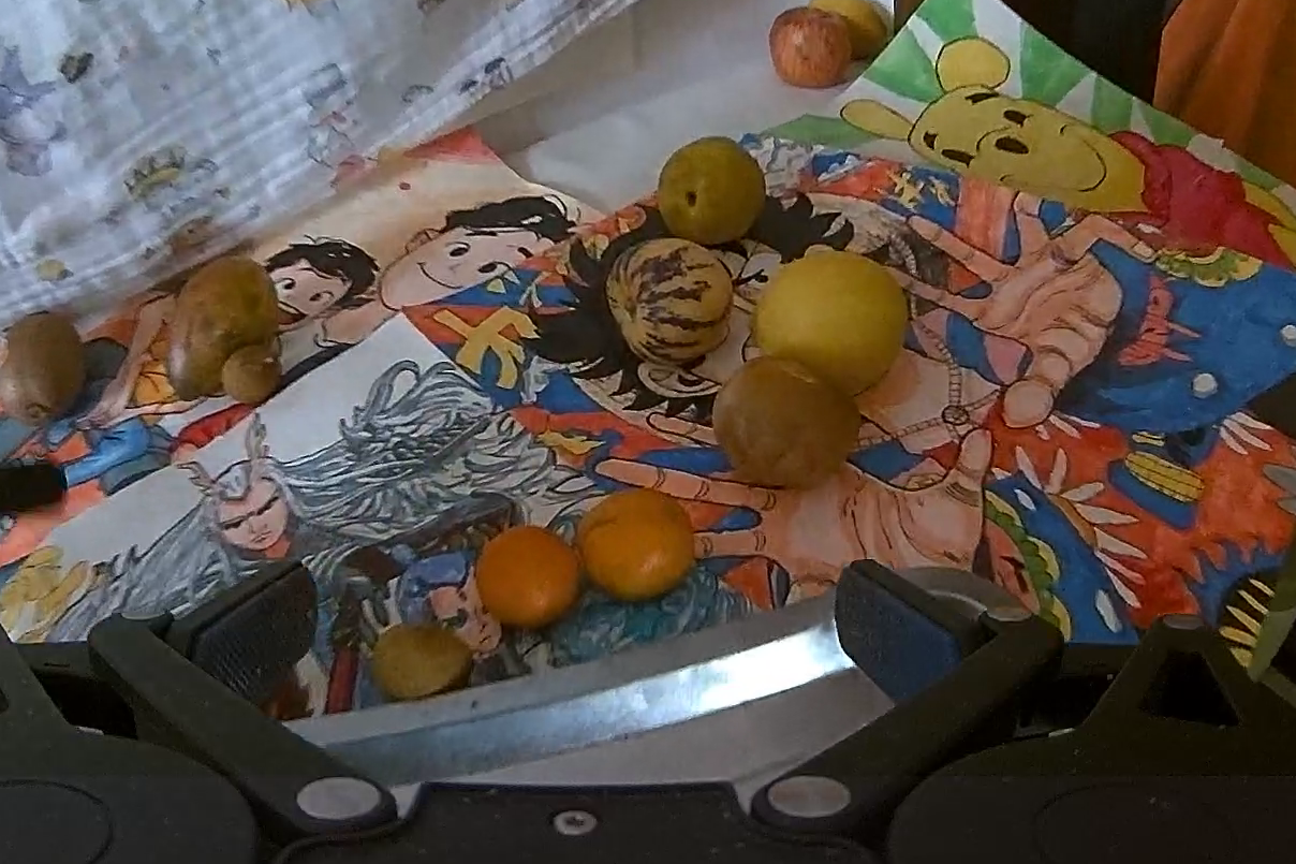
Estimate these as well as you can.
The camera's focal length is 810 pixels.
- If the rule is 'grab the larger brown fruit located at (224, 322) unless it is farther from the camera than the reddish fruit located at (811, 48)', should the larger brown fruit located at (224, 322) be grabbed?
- Yes.
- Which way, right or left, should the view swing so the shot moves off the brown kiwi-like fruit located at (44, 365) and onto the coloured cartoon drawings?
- Right.
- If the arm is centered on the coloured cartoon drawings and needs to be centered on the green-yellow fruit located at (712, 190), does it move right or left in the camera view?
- Left.
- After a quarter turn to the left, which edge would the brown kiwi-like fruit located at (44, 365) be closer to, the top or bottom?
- Bottom.
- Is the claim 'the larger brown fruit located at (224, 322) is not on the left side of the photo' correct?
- No.
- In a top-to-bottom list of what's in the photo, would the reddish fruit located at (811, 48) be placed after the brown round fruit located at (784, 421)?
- No.
